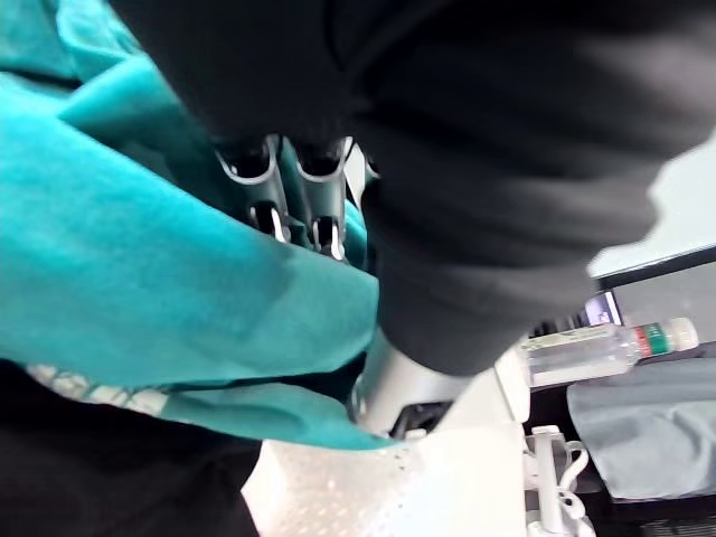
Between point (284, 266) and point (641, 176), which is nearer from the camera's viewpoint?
point (641, 176)

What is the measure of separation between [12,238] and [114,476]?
11.1cm

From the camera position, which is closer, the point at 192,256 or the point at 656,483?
the point at 192,256

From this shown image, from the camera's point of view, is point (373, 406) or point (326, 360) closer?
point (373, 406)

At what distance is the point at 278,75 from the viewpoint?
62mm

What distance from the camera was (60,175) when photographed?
0.10m

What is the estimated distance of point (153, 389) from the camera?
124 mm

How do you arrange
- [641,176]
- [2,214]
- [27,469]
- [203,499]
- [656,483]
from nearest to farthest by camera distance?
[641,176] < [2,214] < [27,469] < [203,499] < [656,483]

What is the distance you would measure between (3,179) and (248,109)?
7.9 cm

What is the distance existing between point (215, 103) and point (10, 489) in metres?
0.16

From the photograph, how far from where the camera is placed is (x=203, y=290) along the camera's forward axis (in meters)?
0.11

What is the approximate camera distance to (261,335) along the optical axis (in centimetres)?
11.6

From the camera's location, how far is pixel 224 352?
115 millimetres

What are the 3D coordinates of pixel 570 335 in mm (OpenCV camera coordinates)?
(251, 69, 414)

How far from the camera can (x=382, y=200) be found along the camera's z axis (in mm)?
60

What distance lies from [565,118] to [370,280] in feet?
0.27

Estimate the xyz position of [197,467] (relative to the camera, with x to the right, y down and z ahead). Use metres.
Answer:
(-0.086, 0.095, 0.172)

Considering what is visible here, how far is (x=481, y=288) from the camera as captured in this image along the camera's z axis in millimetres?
57

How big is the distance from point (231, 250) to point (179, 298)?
0.02m

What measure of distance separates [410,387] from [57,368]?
0.12 meters

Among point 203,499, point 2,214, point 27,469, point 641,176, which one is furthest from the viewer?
point 203,499

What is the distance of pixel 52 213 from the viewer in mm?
97

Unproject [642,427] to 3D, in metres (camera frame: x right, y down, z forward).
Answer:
(0.666, 0.358, 0.806)
